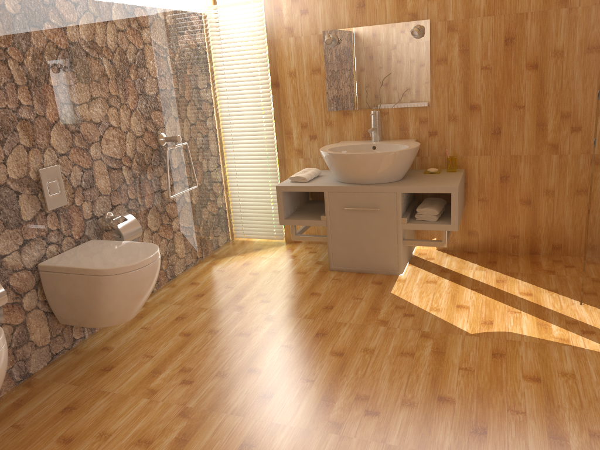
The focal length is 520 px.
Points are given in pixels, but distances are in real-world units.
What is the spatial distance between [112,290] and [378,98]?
82.8 inches

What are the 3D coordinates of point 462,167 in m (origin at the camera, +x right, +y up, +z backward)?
(1.06, 0.37, -3.40)

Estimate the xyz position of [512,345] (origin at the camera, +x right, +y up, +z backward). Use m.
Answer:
(0.97, -0.55, -2.37)

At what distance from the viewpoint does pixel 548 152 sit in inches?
126

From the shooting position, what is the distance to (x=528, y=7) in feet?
9.84

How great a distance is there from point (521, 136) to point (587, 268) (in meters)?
0.99

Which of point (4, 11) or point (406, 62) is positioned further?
point (406, 62)

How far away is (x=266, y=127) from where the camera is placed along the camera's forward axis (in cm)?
384

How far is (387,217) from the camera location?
316 centimetres

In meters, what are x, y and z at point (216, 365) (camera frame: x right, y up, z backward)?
(-0.39, -0.65, -2.41)

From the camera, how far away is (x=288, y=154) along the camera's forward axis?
3.81 meters

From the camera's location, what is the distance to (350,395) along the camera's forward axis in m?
2.11

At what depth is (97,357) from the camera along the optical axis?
257 centimetres

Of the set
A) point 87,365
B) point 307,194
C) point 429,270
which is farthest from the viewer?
point 307,194

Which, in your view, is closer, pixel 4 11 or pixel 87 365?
pixel 4 11

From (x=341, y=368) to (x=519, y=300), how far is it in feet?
3.72

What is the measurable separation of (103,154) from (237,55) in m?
1.37

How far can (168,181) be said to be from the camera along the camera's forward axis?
3.17 meters

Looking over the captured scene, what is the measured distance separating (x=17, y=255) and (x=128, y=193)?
791 millimetres

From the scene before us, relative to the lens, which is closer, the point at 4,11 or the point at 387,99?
the point at 4,11

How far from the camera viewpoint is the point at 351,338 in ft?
8.37

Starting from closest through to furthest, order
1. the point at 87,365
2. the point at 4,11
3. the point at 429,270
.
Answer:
the point at 4,11, the point at 87,365, the point at 429,270

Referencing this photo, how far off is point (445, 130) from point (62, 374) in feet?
8.56
